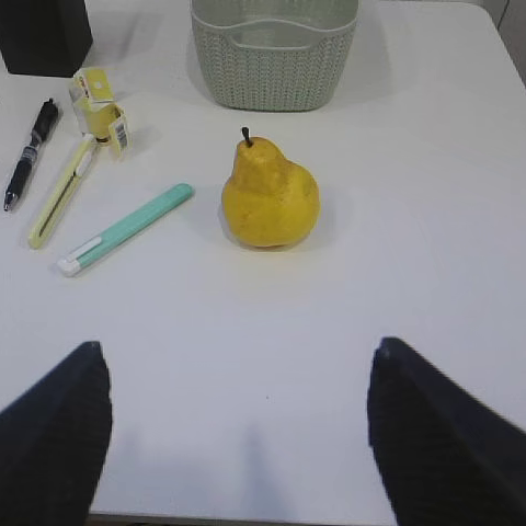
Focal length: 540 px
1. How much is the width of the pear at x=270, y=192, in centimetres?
7.0 cm.
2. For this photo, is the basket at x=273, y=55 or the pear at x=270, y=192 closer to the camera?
The pear.
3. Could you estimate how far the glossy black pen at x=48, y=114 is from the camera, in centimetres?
51.4 cm.
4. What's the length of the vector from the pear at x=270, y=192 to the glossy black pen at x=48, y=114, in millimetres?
259 mm.
